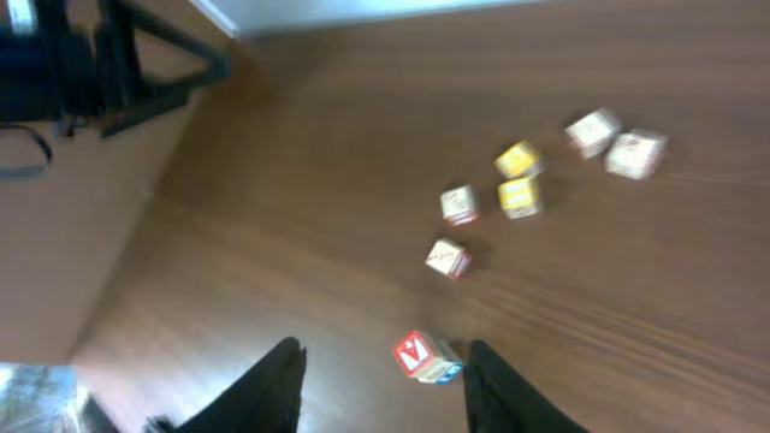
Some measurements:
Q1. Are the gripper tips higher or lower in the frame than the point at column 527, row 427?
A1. higher

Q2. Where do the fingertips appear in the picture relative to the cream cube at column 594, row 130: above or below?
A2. below

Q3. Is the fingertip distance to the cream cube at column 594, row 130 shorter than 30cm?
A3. nope

